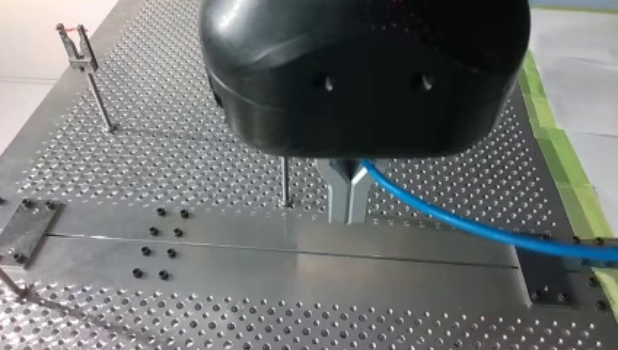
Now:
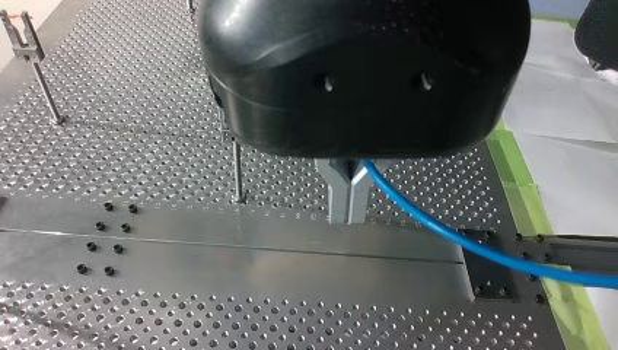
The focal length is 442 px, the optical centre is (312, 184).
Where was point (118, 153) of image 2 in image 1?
[168, 159]
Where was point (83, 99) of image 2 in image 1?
[133, 107]
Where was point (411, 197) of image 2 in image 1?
[460, 200]
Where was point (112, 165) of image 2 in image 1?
[163, 171]
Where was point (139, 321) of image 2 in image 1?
[193, 324]
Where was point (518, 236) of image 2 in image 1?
[575, 240]
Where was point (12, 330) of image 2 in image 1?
[74, 332]
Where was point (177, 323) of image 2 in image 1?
[230, 326]
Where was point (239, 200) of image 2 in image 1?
[286, 204]
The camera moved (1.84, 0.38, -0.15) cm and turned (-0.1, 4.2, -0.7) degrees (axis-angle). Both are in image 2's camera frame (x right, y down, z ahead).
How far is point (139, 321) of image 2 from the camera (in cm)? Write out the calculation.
In image 1: (193, 324)
Lens distortion: small
Corrected for the turn = (193, 324) rotated by (0.1, -4.2, 0.7) degrees = (156, 325)
Parallax in x = 156 - 139 = 17 px
Pixels from centre = 156 - 312 = -156 px
Depth = (focal length * move right - pixels from centre * move ahead) / parallax = (442 * 1.84 - (-156) * (-0.15)) / 17 = (813.28 - 23.4) / 17 = 789.88 / 17 = 46.5 cm
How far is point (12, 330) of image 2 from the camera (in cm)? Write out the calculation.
In image 1: (74, 332)
Lens distortion: small
Corrected for the turn = (74, 332) rotated by (0.1, -4.2, 0.7) degrees = (29, 334)
Parallax in x = 29 - 12 = 17 px
Pixels from centre = 29 - 312 = -283 px
Depth = (focal length * move right - pixels from centre * move ahead) / parallax = (442 * 1.84 - (-283) * (-0.15)) / 17 = (813.28 - 42.45) / 17 = 770.83 / 17 = 45.3 cm
